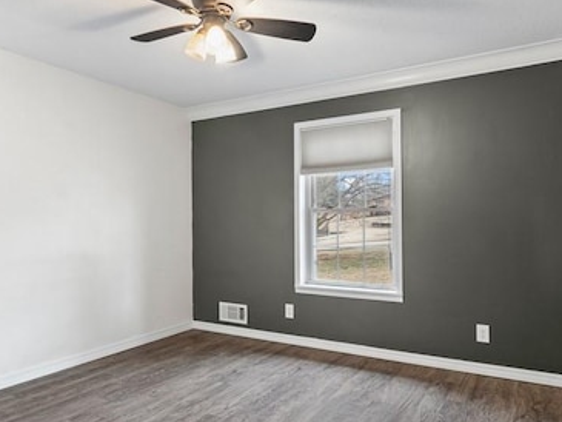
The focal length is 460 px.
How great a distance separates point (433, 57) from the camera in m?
3.74

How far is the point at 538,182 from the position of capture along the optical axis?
11.7 feet

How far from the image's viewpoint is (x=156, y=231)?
469cm

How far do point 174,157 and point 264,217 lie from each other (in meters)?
1.20

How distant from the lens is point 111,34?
3.15 m

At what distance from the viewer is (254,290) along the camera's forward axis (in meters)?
4.76

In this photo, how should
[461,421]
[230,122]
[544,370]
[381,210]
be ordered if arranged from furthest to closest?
[230,122]
[381,210]
[544,370]
[461,421]

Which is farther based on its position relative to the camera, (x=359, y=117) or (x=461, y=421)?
(x=359, y=117)

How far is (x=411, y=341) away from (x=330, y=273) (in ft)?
3.20

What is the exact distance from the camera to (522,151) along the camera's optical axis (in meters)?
3.62

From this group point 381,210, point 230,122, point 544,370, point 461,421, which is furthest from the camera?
point 230,122

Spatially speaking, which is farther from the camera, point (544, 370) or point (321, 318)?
point (321, 318)

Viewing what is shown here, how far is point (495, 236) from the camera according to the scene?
12.1ft

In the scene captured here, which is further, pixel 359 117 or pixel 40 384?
pixel 359 117

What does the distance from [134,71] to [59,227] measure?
145 cm

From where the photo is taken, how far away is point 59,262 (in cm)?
369

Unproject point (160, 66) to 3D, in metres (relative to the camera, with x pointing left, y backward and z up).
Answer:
(1.00, -3.78, 1.17)

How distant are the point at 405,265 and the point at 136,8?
287 centimetres

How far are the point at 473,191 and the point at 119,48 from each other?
2946 millimetres

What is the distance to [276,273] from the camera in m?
4.65

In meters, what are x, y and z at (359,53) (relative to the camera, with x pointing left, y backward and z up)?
(-0.58, -3.61, 1.19)

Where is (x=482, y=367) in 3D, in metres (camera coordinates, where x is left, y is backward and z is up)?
(-1.59, -3.69, -1.25)

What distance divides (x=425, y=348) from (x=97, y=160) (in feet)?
10.9
